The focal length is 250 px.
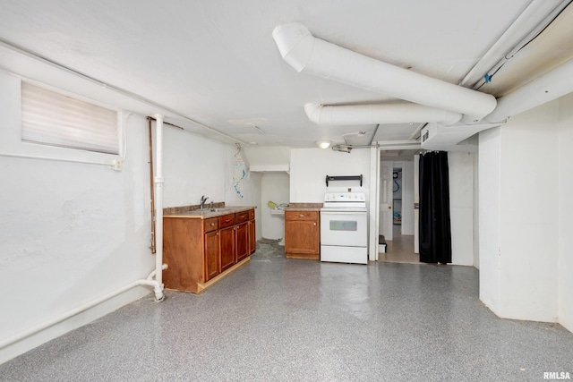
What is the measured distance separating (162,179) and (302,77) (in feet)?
6.58

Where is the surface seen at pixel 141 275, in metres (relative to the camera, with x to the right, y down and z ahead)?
(-1.70, 1.00, 2.89)

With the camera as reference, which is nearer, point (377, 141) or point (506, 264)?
point (506, 264)

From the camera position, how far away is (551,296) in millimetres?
2270

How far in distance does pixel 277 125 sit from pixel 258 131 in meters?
0.48

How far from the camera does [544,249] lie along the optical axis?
2.28 m

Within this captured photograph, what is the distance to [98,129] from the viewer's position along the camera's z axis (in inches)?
96.0

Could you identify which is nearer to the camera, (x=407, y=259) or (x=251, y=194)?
(x=407, y=259)

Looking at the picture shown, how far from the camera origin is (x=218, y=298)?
2826 mm

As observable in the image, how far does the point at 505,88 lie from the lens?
2.08 metres

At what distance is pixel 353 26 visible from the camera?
4.37 ft

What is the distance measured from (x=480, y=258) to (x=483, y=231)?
0.32 m

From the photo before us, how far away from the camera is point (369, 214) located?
462 centimetres

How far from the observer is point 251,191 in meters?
5.59

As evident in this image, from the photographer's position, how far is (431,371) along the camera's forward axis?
1.66 m

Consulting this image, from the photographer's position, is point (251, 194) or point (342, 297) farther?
point (251, 194)

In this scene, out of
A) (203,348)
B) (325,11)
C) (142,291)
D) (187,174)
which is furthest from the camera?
(187,174)

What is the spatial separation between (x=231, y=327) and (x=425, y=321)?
1.80 m

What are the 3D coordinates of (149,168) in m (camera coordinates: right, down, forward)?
(-1.65, -0.27, 2.97)

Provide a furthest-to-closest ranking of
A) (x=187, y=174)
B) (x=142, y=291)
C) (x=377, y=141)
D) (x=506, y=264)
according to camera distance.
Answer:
1. (x=377, y=141)
2. (x=187, y=174)
3. (x=142, y=291)
4. (x=506, y=264)

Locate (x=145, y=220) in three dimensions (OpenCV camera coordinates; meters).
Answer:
(-1.68, 0.35, 2.93)

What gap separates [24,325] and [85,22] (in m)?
2.21

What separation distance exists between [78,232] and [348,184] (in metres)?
4.09
